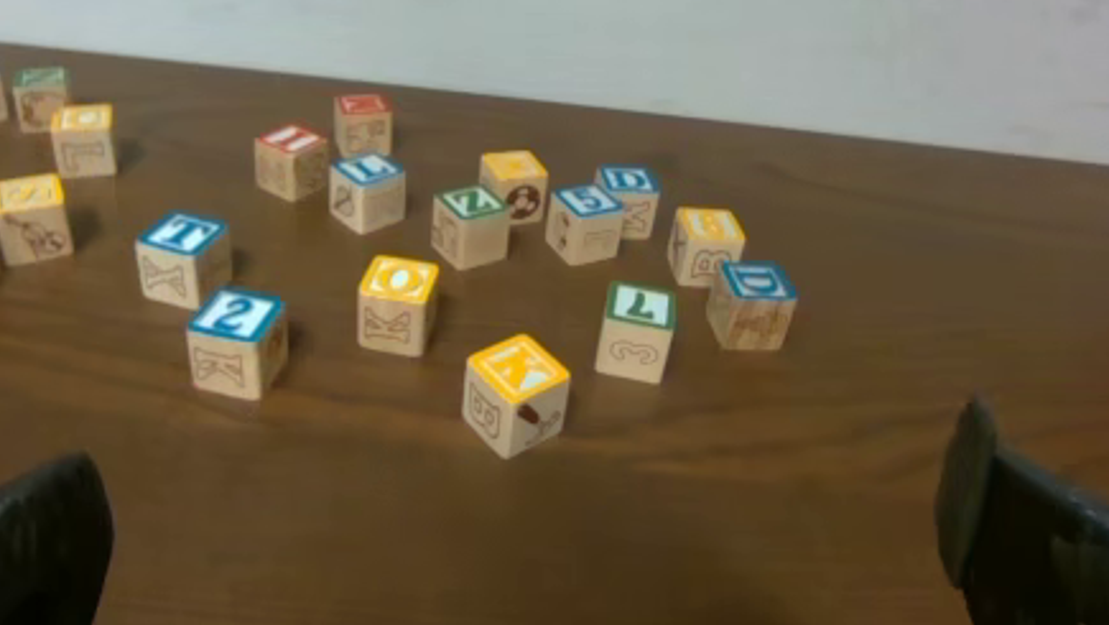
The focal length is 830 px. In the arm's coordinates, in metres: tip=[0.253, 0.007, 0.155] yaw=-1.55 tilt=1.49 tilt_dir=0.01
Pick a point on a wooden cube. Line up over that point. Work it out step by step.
Wooden cube: pixel (516, 381)
Going straight down, the gripper lands: below the image
Gap right in the image ≈ 0.009 m
Gap up in the image ≈ 0.176 m
Image right, in the arm's axes = (cos(yaw), sin(yaw)) = (cos(-1.55), sin(-1.55)) = (0.021, -1.000)
Image up, in the arm's axes = (-sin(yaw), cos(yaw)) = (1.000, 0.021)
Move = gap right × image right + gap up × image up = 0.009 × (0.021, -1.000) + 0.176 × (1.000, 0.021) = (0.176, -0.005) m
New position = tip + move = (0.253, 0.007) + (0.176, -0.005) = (0.429, 0.002) m
Distance to move = √(0.176² + (-0.005)²) = 0.176 m
Already lined up (within 0.02 m)? 0.176 ≥ 0.02, so no
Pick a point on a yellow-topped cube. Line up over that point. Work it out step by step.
Yellow-topped cube: pixel (398, 297)
Going straight down, the gripper lands: below the image
Gap right in the image ≈ -0.041 m
Gap up in the image ≈ 0.224 m
Image right, in the arm's axes = (cos(yaw), sin(yaw)) = (cos(-1.55), sin(-1.55)) = (0.021, -1.000)
Image up, in the arm's axes = (-sin(yaw), cos(yaw)) = (1.000, 0.021)
Move = gap right × image right + gap up × image up = -0.041 × (0.021, -1.000) + 0.224 × (1.000, 0.021) = (0.223, 0.046) m
New position = tip + move = (0.253, 0.007) + (0.223, 0.046) = (0.476, 0.053) m
Distance to move = √(0.223² + 0.046²) = 0.228 m
Already lined up (within 0.02 m)? 0.228 ≥ 0.02, so no
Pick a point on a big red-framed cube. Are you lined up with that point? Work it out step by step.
Big red-framed cube: pixel (289, 151)
Going straight down, the gripper lands: below the image
Gap right in the image ≈ -0.117 m
Gap up in the image ≈ 0.344 m
Image right, in the arm's axes = (cos(yaw), sin(yaw)) = (cos(-1.55), sin(-1.55)) = (0.021, -1.000)
Image up, in the arm's axes = (-sin(yaw), cos(yaw)) = (1.000, 0.021)
Move = gap right × image right + gap up × image up = -0.117 × (0.021, -1.000) + 0.344 × (1.000, 0.021) = (0.342, 0.124) m
New position = tip + move = (0.253, 0.007) + (0.342, 0.124) = (0.595, 0.131) m
Distance to move = √(0.342² + 0.124²) = 0.364 m
Lined up (within 0.02 m)? 0.364 ≥ 0.02, so no
